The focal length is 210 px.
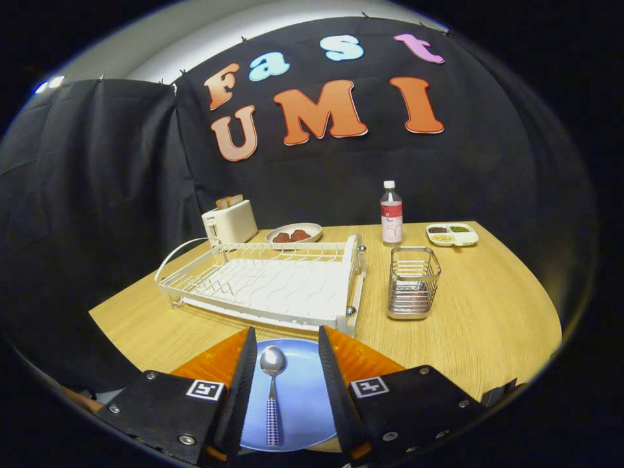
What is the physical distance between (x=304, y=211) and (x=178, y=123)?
964mm

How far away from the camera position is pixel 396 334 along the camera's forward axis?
26.3 cm

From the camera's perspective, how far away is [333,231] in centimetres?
74.2

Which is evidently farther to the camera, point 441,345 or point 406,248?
point 406,248

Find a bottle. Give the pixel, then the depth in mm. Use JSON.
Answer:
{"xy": [390, 214], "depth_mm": 518}

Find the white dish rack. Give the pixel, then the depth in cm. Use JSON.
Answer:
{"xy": [265, 283], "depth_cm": 43.5}

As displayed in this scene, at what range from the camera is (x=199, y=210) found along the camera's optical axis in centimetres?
103.1

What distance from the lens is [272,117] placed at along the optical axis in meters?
0.776

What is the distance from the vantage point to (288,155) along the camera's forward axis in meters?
0.823

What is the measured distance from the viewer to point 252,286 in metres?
0.433

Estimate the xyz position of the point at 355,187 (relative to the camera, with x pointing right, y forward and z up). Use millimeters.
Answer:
(171, 788, 203)

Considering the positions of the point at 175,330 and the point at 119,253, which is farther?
the point at 119,253

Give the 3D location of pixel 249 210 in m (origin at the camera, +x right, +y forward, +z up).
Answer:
(-0.231, 0.763, 0.100)

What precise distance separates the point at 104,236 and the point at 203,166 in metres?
0.644

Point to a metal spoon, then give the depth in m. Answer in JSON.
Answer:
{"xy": [272, 390], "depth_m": 0.179}

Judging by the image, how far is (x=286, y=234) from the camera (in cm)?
71.2

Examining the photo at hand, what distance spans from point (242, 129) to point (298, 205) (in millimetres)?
490

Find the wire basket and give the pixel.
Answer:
[413, 283]

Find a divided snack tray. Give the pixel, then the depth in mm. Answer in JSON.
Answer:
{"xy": [452, 234], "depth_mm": 517}

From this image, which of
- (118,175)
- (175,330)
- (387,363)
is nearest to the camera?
(387,363)

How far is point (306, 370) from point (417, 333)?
6.69 inches

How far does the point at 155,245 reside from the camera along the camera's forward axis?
0.838 metres

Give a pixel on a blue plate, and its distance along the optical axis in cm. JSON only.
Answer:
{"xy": [304, 390], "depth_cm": 18.3}
